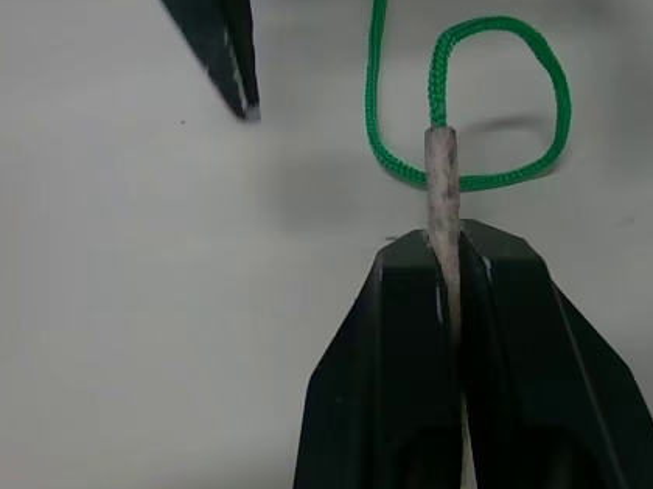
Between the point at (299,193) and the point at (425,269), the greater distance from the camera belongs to the point at (299,193).
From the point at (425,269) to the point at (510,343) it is 1.5cm.
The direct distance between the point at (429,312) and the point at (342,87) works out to 8.3cm.
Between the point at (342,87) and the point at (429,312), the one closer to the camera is the point at (429,312).
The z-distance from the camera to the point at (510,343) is 6.5cm.
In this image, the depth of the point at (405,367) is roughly 6.3cm.
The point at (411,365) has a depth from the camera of 6.3cm.
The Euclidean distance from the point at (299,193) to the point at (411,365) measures 7.4cm.
